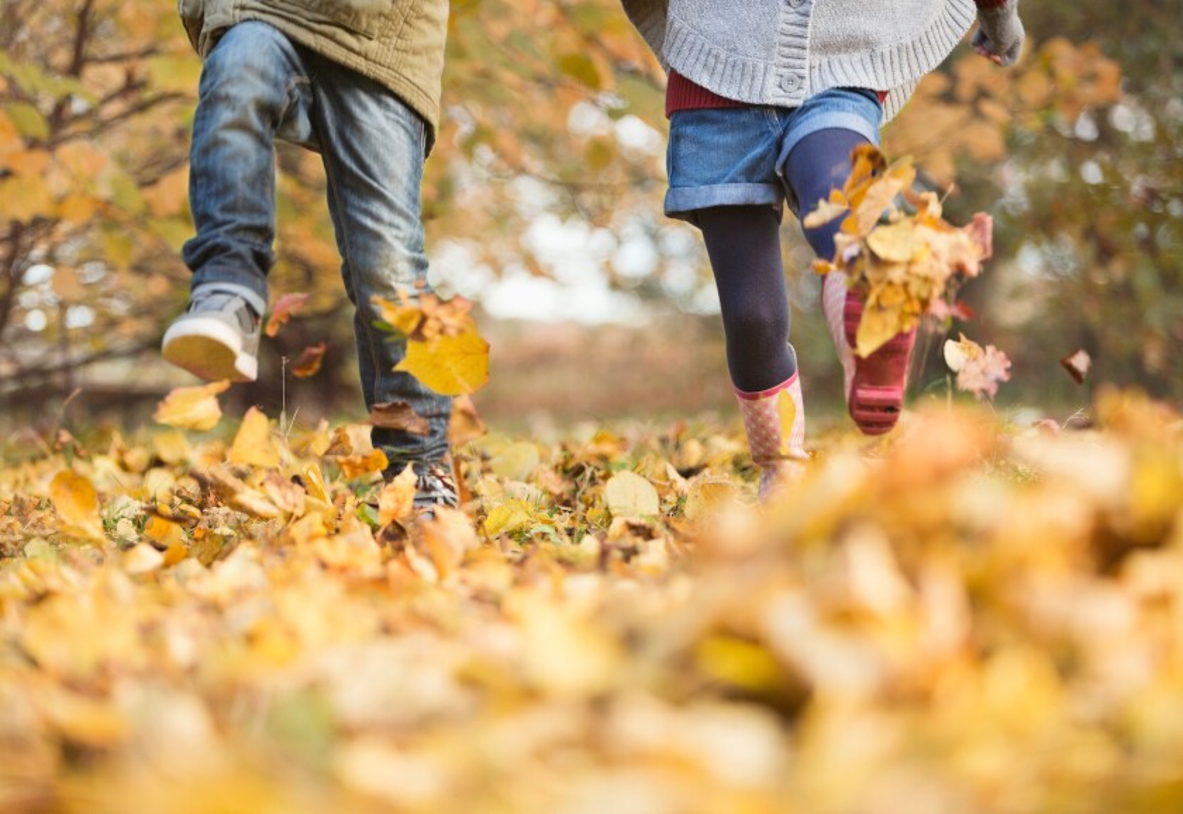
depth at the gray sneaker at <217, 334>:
1934 mm
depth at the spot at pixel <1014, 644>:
1356 mm
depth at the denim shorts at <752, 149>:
2214 mm
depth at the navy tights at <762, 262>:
2270 mm
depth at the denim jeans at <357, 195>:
2239 mm
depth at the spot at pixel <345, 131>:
2220 mm
